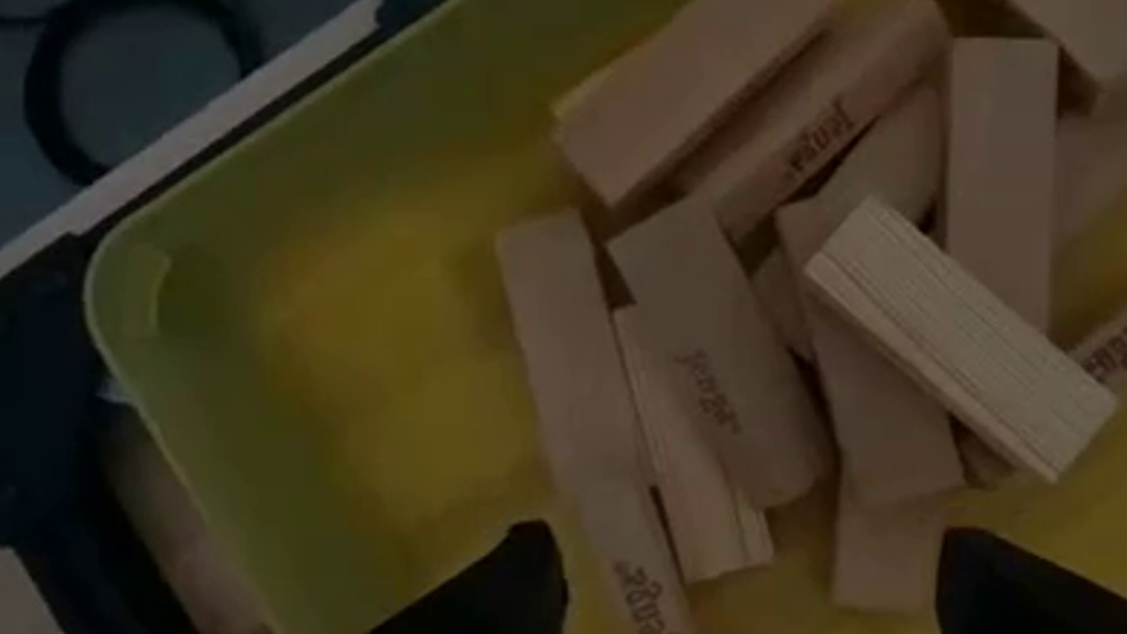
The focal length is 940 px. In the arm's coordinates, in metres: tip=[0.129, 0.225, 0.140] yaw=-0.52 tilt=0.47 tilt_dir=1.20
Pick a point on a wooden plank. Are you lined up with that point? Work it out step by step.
Wooden plank: pixel (714, 519)
Spot straight below the gripper: (762, 547)
Gap right in the image ≈ -0.012 m
Gap up in the image ≈ 0.007 m
Image right, in the arm's axes = (cos(yaw), sin(yaw)) = (cos(-0.52), sin(-0.52)) = (0.868, -0.497)
Image up, in the arm's axes = (-sin(yaw), cos(yaw)) = (0.497, 0.868)
Move = gap right · image right + gap up · image up = -0.012 · (0.868, -0.497) + 0.007 · (0.497, 0.868) = (-0.007, 0.012) m
Target = tip + move = (0.129, 0.225) + (-0.007, 0.012) = (0.122, 0.237) m
Length of the move = √((-0.007)² + 0.012²) = 0.014 m
Lined up (within 0.02 m)? 0.014 < 0.02, so yes
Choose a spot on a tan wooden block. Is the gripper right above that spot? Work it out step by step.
Tan wooden block: pixel (835, 88)
Spot straight below the gripper: (762, 547)
Gap right in the image ≈ 0.019 m
Gap up in the image ≈ 0.110 m
Image right, in the arm's axes = (cos(yaw), sin(yaw)) = (cos(-0.52), sin(-0.52)) = (0.868, -0.497)
Image up, in the arm's axes = (-sin(yaw), cos(yaw)) = (0.497, 0.868)
Move = gap right · image right + gap up · image up = 0.019 · (0.868, -0.497) + 0.110 · (0.497, 0.868) = (0.071, 0.086) m
Target = tip + move = (0.129, 0.225) + (0.071, 0.086) = (0.200, 0.311) m
Length of the move = √(0.071² + 0.086²) = 0.112 m
Lined up (within 0.02 m)? 0.112 ≥ 0.02, so no
